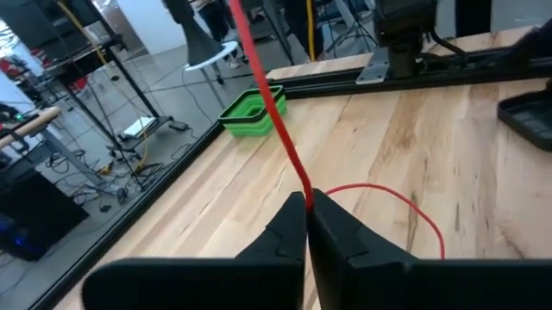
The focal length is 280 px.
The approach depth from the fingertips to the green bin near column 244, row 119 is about 0.426 meters.
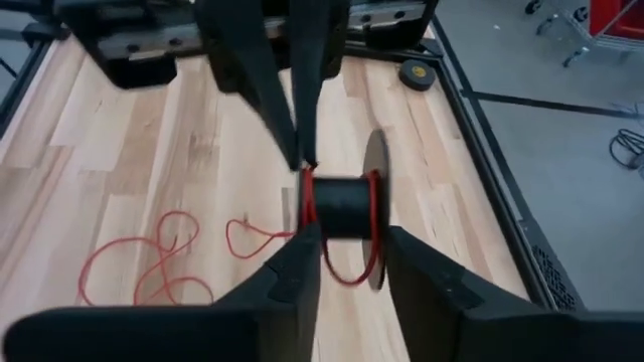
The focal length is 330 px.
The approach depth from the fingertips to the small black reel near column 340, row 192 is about 0.021 meters.
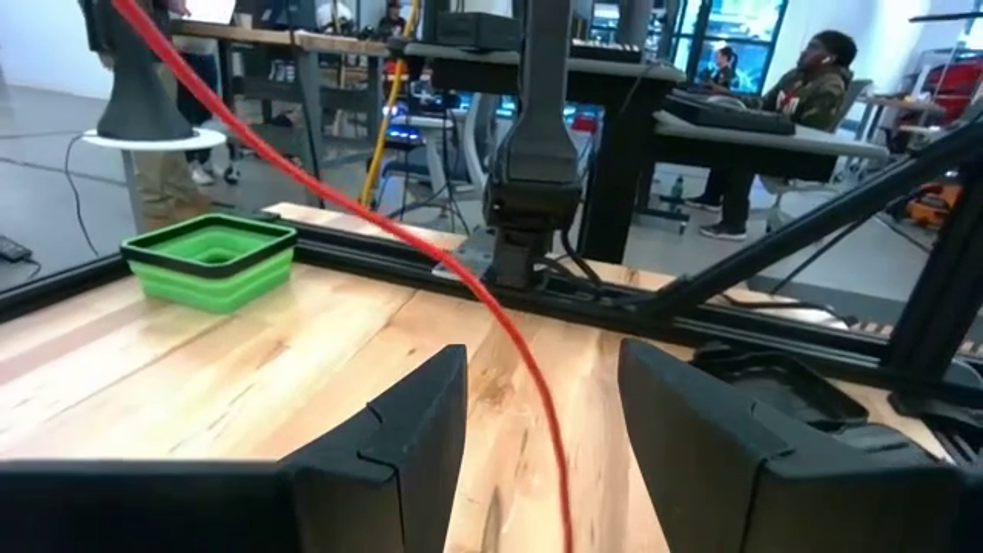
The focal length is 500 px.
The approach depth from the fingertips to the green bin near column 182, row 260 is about 0.304 meters.
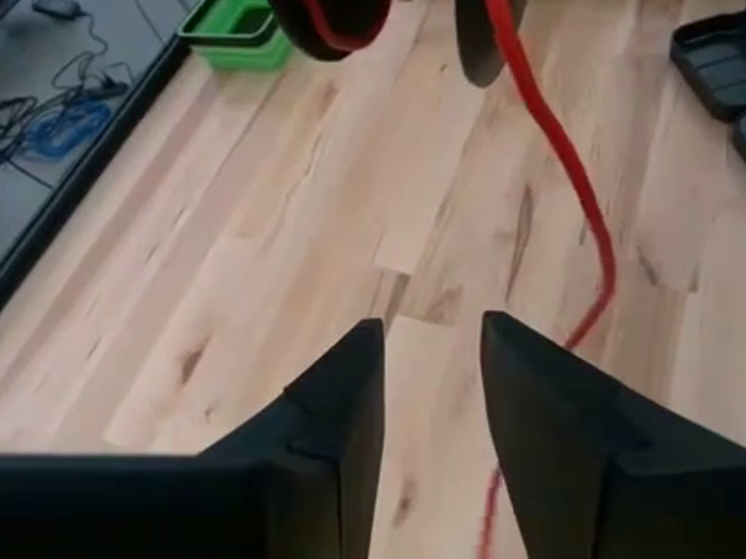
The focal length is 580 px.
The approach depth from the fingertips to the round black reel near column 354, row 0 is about 0.023 meters.
